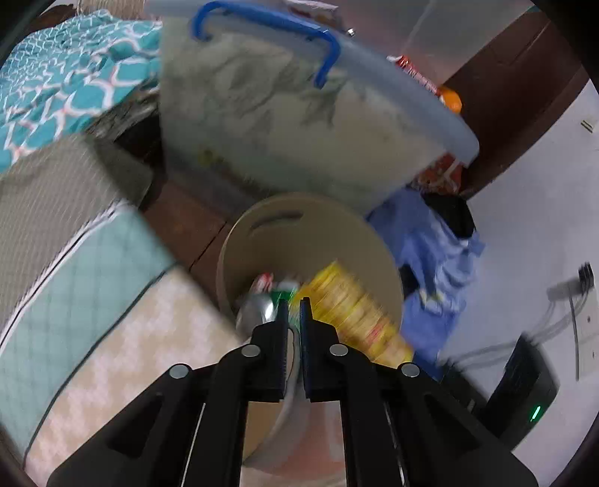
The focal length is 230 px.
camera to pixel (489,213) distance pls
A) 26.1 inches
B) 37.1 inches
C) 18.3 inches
A
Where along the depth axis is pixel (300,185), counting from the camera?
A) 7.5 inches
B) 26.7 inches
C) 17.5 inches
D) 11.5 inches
D
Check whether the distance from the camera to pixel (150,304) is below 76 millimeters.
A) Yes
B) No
B
